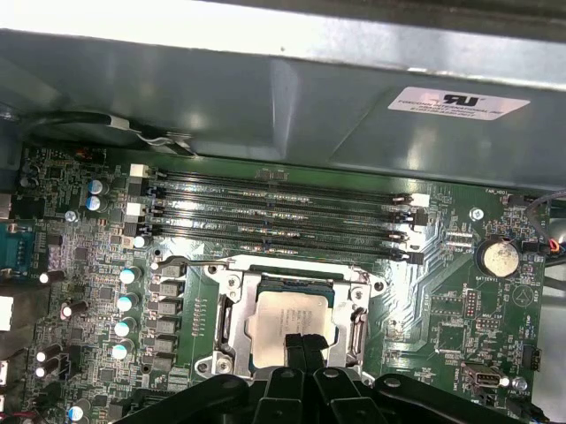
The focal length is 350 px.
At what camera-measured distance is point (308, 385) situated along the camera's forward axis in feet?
0.384

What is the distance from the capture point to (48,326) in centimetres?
19.6

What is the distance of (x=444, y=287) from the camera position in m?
0.200

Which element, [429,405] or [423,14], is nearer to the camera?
[423,14]

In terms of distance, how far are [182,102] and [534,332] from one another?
225 mm

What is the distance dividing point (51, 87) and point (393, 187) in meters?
0.164

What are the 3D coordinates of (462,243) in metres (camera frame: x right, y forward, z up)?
(0.104, 0.200, -0.016)

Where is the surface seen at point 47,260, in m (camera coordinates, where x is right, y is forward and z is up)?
(-0.132, 0.196, -0.025)

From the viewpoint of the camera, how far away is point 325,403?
0.317 feet

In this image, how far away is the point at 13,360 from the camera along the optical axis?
0.185 m

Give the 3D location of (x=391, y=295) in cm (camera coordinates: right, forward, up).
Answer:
(6.3, 19.9, -4.5)

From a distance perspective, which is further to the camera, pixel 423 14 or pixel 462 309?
pixel 462 309

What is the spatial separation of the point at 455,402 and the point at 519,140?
0.084m

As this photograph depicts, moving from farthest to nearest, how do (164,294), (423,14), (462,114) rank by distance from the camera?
(164,294)
(462,114)
(423,14)

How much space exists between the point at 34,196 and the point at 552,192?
0.289 meters

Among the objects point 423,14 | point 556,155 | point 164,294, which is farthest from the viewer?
point 164,294

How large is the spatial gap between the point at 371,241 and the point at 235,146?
0.091m

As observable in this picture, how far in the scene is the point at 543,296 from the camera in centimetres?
21.6

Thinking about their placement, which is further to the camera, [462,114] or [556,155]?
[556,155]

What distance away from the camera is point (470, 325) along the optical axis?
20.0 centimetres

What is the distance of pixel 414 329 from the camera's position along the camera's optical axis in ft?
0.654

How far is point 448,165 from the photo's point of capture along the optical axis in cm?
16.0

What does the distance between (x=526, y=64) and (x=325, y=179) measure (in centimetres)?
12.8
